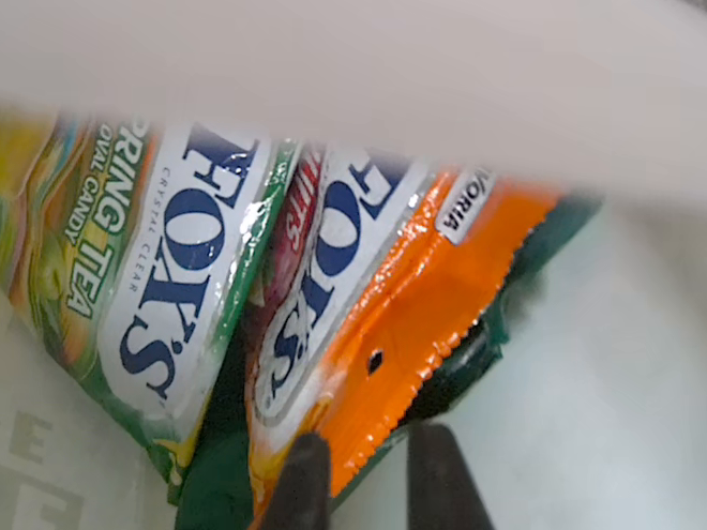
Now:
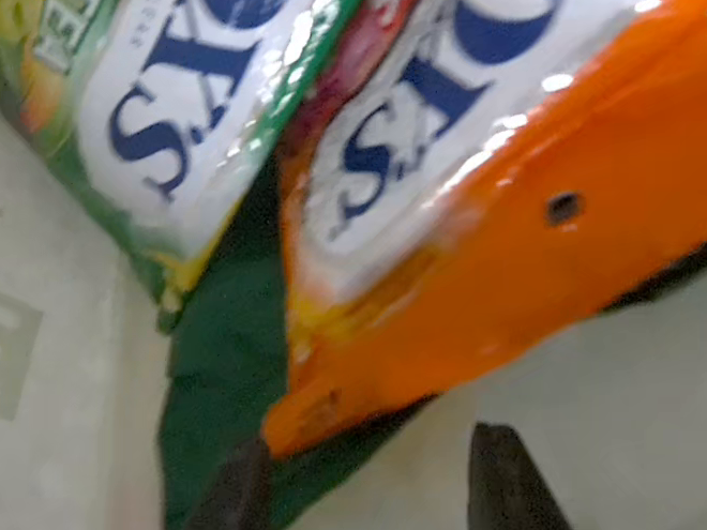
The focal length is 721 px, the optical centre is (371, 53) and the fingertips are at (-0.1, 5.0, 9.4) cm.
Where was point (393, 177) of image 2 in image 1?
[297, 356]
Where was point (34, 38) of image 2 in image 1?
[67, 294]
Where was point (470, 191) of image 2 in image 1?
[334, 356]
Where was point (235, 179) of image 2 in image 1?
[206, 374]
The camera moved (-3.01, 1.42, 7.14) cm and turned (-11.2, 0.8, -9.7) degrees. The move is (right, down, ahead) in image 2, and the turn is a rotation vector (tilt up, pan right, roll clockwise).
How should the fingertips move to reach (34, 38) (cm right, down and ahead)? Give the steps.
In image 1: (67, 294)
Lens distortion: small, but non-square pixels can throw off triangulation
Estimated depth: about 14.6 cm
Right of the camera = (x - centre x) * depth / focal length = (34 - 371) * 14.6 / 721 = -6.8 cm
Down from the camera = (y - centre y) * depth / focal length = (38 - 53) * 14.6 / 721 = -0.3 cm
Offset = (right, down, depth) - fingertips = (-6.8, -0.3, 14.6) - (-0.1, 5.0, 9.4) = (-6.7, -5.3, 5.2) cm
Between the fingers? no
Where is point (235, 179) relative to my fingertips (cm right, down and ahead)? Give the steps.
In image 1: (206, 374)
Lens distortion: small, but non-square pixels can throw off triangulation
Estimated depth: about 12.8 cm
Right of the camera = (x - centre x) * depth / focal length = (235 - 371) * 12.8 / 721 = -2.4 cm
Down from the camera = (y - centre y) * depth / focal length = (179 - 53) * 12.8 / 721 = 2.2 cm
Offset = (right, down, depth) - fingertips = (-2.4, 2.2, 12.8) - (-0.1, 5.0, 9.4) = (-2.3, -2.8, 3.4) cm
Between the fingers? no
